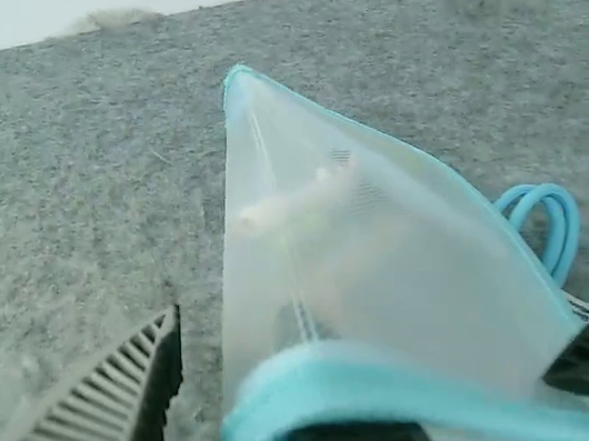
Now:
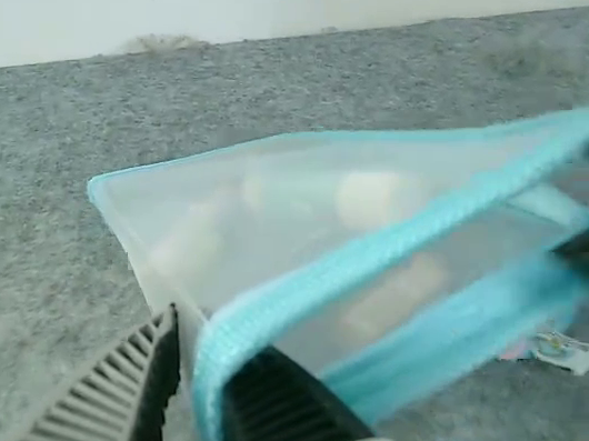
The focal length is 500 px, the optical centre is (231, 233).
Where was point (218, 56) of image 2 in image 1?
[173, 26]
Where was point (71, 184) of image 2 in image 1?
[30, 174]
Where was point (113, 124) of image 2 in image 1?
[70, 108]
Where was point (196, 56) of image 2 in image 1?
[150, 29]
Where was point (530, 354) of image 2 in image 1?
hidden
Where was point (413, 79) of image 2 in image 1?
[375, 31]
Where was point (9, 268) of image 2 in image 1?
out of view
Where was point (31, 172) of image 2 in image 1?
out of view
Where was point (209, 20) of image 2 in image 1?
out of view
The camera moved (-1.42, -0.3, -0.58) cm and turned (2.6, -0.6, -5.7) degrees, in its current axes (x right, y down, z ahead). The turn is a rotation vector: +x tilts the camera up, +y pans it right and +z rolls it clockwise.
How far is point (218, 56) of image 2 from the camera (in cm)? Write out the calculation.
Same point in image 1: (173, 26)
Lens distortion: small
Corrected for the turn = (173, 26) rotated by (-2.6, 0.6, 5.7) degrees = (199, 48)
Parallax in x = 199 - 218 = -19 px
Pixels from centre = 199 - 231 = -32 px
Depth = (focal length * move right - pixels from centre * move ahead) / parallax = (500 * (-1.42) - (-32) * (-0.58)) / (-19) = (-710 - 18.56) / (-19) = -728.56 / (-19) = 38.3 cm
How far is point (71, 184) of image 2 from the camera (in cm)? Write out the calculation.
Same point in image 1: (30, 174)
Lens distortion: small
Corrected for the turn = (30, 174) rotated by (-2.6, 0.6, 5.7) degrees = (43, 178)
Parallax in x = 43 - 71 = -28 px
Pixels from centre = 43 - 231 = -188 px
Depth = (focal length * move right - pixels from centre * move ahead) / parallax = (500 * (-1.42) - (-188) * (-0.58)) / (-28) = (-710 - 109.04) / (-28) = -819.04 / (-28) = 29.3 cm
